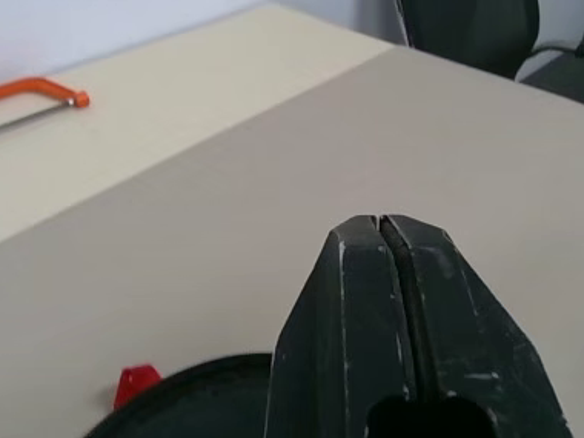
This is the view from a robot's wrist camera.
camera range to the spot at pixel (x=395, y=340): 2.5 in
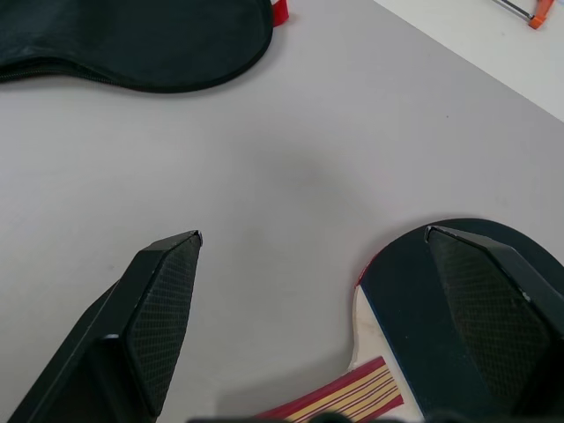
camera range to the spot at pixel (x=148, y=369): 2.6 in
